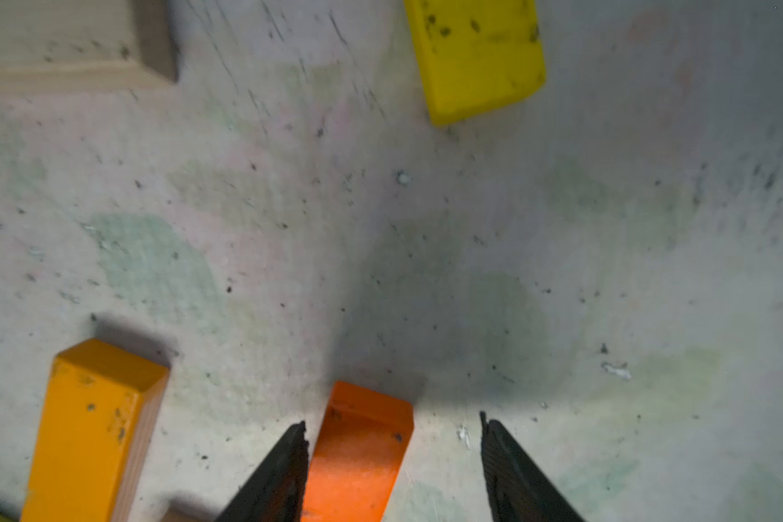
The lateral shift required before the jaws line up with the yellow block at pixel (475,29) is 0.02 m right.
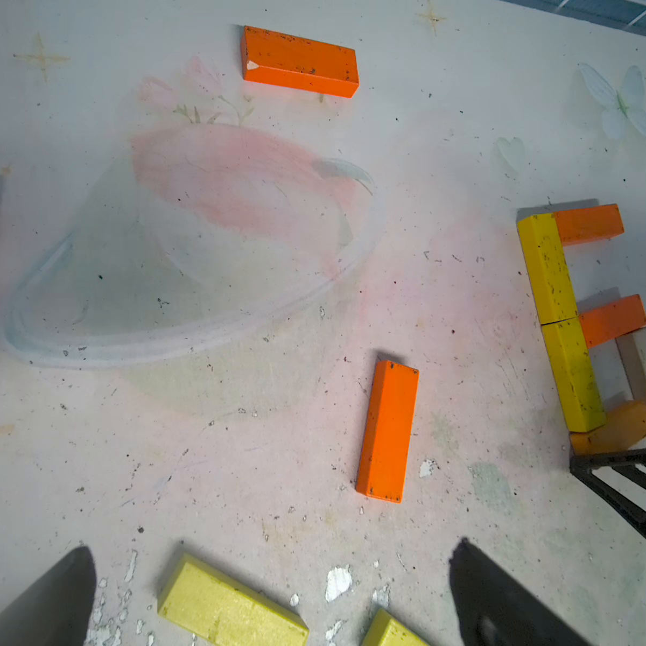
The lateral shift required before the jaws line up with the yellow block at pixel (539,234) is 0.23 m right.
